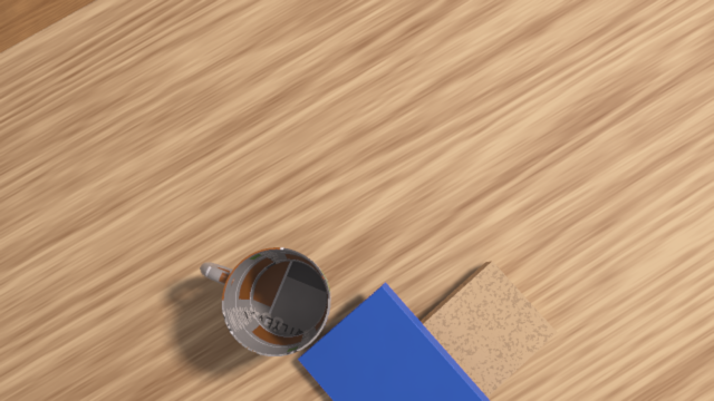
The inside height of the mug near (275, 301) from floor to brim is 95mm.
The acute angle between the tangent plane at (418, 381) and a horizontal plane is 20 degrees.
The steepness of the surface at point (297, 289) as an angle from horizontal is 0 degrees.
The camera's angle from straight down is 7 degrees.
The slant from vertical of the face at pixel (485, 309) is 90 degrees.
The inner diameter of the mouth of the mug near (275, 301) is 74mm.
